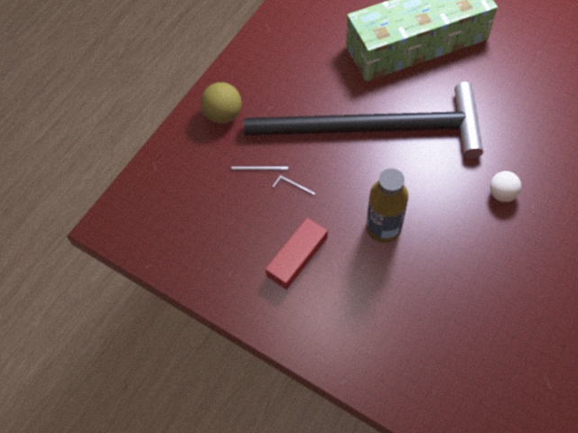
### Say whether the surface at (118,396) sits closer to the lens than the surface at (33,0) does.
yes

### Say whether the box near (419,26) sits closer to the lens than the bottle near (386,207) does.
no

### Say whether the surface at (488,36) sits closer to the lens than the ball near (505,186) does.
no

### Roughly how far is the bottle near (386,207) from the box near (419,26) in the actual scene?
12.1 inches

### Estimate depth: the surface at (419,190).
40.0 inches

